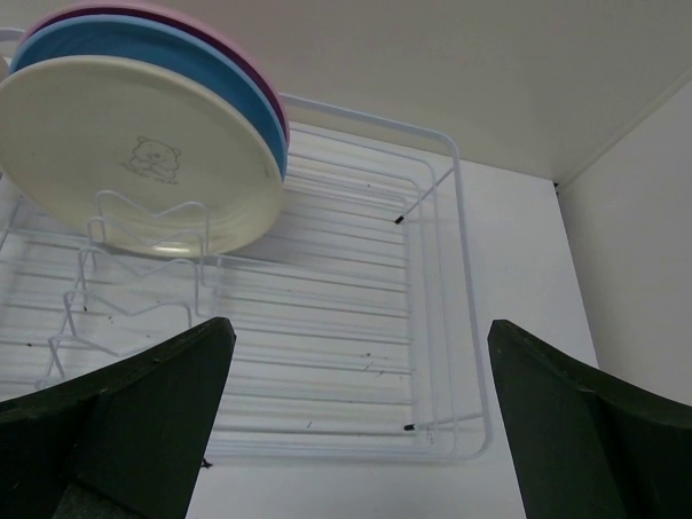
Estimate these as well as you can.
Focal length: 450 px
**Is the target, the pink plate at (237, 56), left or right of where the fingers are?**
left

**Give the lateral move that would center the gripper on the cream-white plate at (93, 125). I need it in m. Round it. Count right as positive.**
-0.19

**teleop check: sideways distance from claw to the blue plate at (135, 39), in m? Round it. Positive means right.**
-0.15

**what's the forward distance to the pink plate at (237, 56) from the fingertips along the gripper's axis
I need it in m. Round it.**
0.23

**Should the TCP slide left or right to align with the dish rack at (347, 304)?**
left

